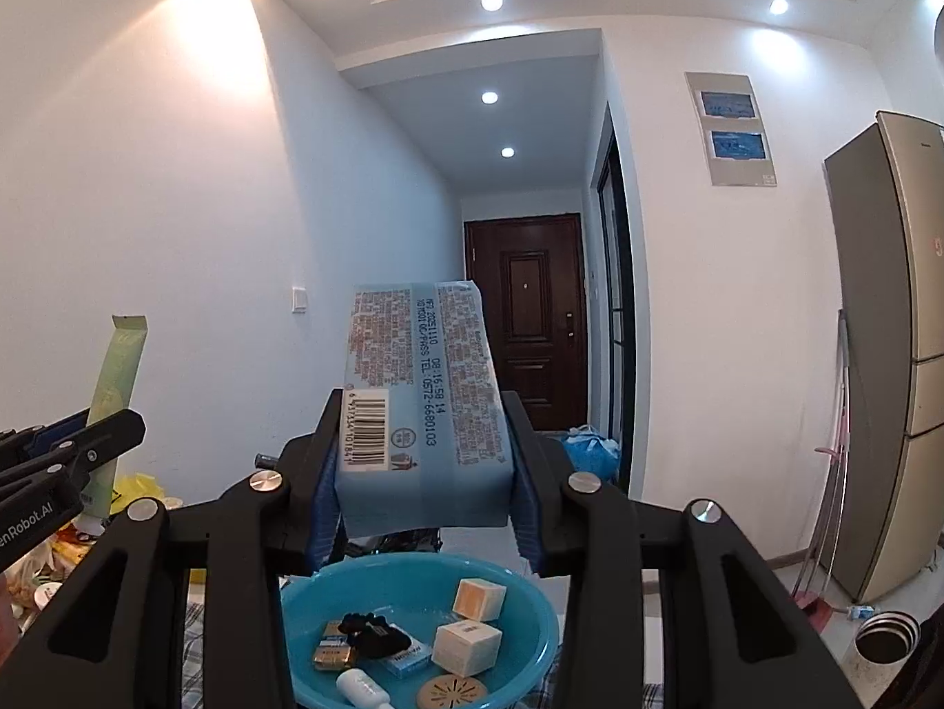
Input: What's the 3D distance the blue tissue pack at (424, 417) to the teal plastic basin at (524, 596)? [cm] Digits only.
Output: 50.6
Input: Compared to 8 cm, is the blue tissue pack wider? Return a boolean.
Output: False
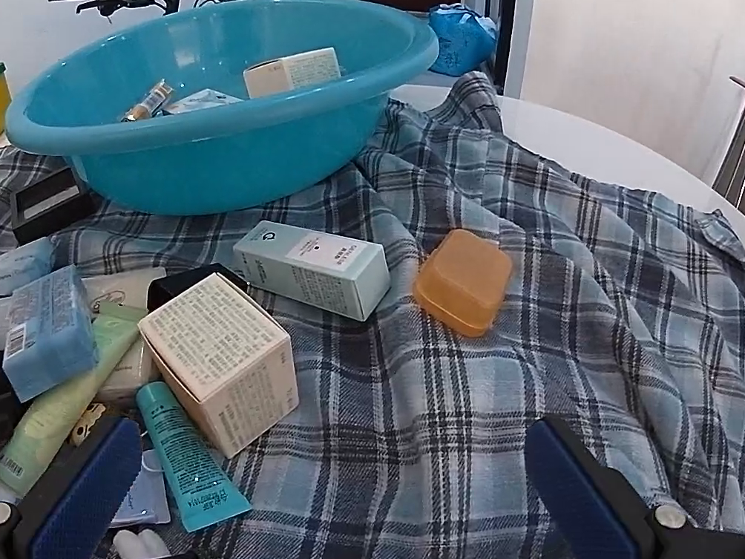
Input: What's the 3D distance the beige box at (221, 361) to the mint box at (310, 269)? [cm] Digits only.
Output: 7.1
Input: Compared to 8.3 cm, is the orange case wider? Return a boolean.
Output: False
